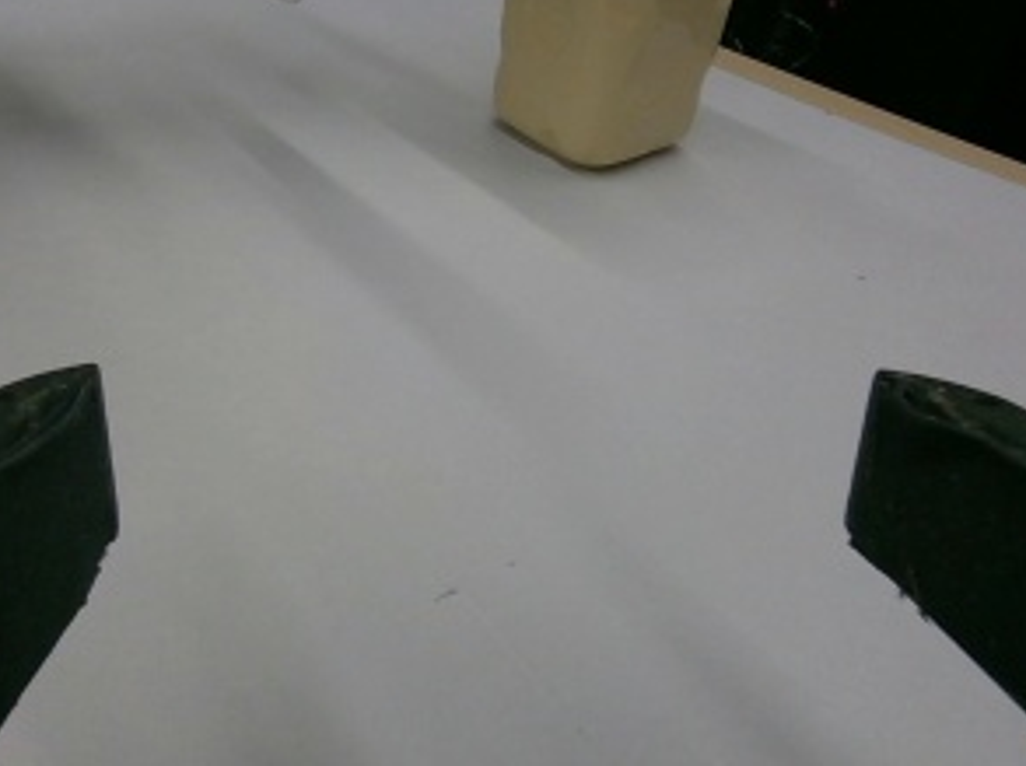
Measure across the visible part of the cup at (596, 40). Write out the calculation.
Real size ≈ 9.7 cm
Endpoints: (504, 31), (712, 53)
Size in the image = √((712 - 504)² + (53 - 31)²) = 209 px
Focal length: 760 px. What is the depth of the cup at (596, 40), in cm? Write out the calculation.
Distance from the camera = focal length · real size / size in the image = 760 · 9.7 / 209 = 35.3 cm
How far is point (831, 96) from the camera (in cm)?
49.4
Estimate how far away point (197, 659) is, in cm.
16.9
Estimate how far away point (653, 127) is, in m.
0.361
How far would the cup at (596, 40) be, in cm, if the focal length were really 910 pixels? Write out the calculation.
Distance from the camera = focal length · real size / size in the image = 910 · 9.7 / 209 = 42.2 cm
